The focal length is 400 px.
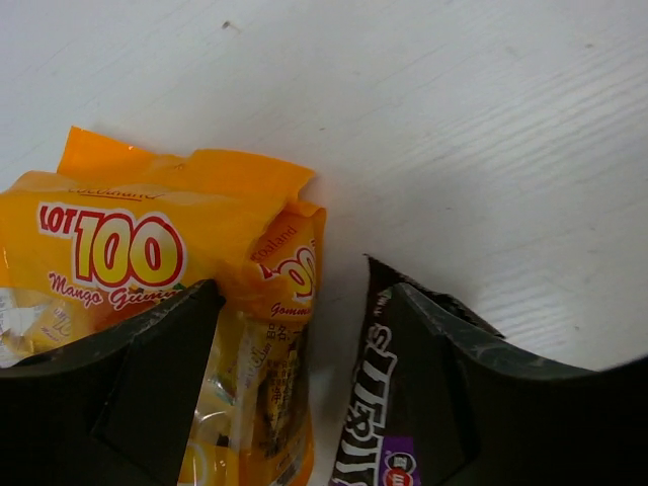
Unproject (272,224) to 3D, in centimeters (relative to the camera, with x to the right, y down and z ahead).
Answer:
(-1.7, -0.9, 15.6)

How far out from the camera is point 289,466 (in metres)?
0.160

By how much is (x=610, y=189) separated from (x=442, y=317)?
0.099 metres

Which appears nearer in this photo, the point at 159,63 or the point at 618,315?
the point at 618,315

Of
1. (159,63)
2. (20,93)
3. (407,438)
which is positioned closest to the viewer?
(407,438)

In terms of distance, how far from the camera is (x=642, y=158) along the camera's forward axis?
14.5 cm

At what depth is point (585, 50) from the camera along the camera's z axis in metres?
0.146

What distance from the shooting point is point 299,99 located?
0.591 ft

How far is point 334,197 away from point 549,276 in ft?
0.311

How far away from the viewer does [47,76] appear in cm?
22.0

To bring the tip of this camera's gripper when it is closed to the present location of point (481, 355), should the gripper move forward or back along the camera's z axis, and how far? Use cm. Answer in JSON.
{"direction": "back", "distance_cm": 7.1}

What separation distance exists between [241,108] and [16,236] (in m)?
0.112

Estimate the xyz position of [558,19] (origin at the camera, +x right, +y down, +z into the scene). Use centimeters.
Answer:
(9.1, -8.5, 14.7)

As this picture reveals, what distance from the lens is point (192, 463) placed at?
5.64 inches

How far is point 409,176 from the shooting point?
0.170 m

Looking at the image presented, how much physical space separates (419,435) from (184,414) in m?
0.067

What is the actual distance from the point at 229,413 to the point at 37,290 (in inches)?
3.89

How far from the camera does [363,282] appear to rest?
7.17 inches

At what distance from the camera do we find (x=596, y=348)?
0.157 metres

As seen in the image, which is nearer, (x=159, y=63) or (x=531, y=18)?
(x=531, y=18)

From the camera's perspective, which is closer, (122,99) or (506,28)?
(506,28)

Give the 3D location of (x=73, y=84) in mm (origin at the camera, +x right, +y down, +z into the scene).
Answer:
(-134, -89, 216)

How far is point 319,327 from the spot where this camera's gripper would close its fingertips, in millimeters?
48

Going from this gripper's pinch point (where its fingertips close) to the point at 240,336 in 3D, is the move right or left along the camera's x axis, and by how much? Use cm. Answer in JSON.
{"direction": "left", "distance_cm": 2.1}

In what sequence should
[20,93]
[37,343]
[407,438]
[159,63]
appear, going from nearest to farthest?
1. [407,438]
2. [37,343]
3. [159,63]
4. [20,93]

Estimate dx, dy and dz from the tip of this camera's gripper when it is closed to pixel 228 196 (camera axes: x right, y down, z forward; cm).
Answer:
(-2.9, -3.6, 0.4)

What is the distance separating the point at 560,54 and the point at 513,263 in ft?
0.268
